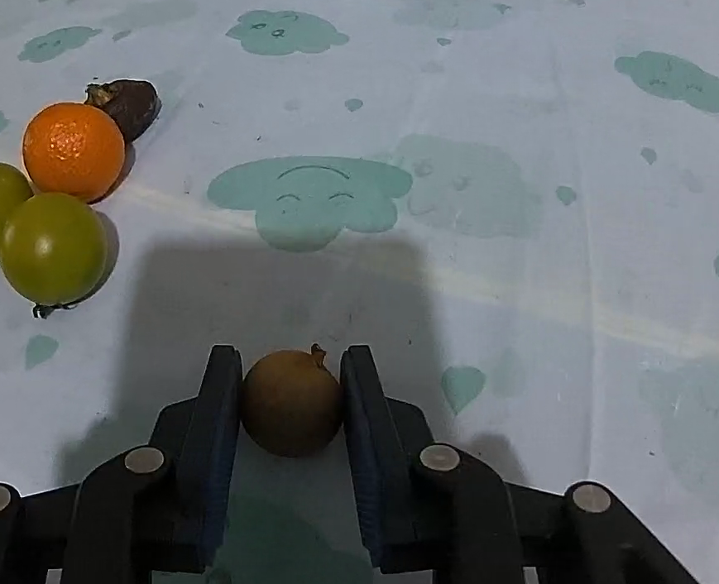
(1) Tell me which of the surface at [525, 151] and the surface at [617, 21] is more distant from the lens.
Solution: The surface at [617, 21].
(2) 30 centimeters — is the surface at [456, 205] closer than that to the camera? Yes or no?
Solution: Yes.
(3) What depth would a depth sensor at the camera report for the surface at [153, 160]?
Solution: Roughly 18.4 centimeters.
